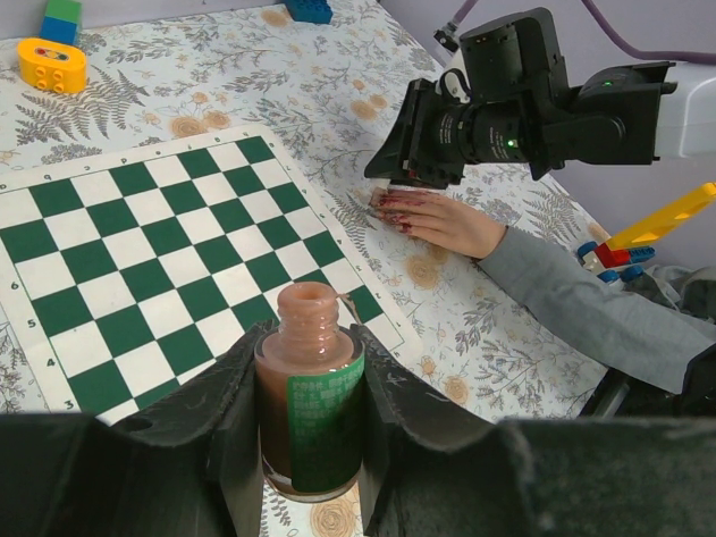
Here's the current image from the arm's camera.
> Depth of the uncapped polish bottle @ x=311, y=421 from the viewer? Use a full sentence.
Looking through the camera, the uncapped polish bottle @ x=311, y=421 is about 4.2 in away.
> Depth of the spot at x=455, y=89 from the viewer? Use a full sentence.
Looking through the camera, the spot at x=455, y=89 is about 19.7 in away.
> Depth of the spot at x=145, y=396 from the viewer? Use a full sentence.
Looking through the camera, the spot at x=145, y=396 is about 14.7 in away.
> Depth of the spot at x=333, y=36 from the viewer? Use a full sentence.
Looking through the camera, the spot at x=333, y=36 is about 30.1 in away.
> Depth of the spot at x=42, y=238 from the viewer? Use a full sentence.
Looking through the camera, the spot at x=42, y=238 is about 15.8 in away.
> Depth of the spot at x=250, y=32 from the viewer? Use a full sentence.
Looking through the camera, the spot at x=250, y=32 is about 26.8 in away.
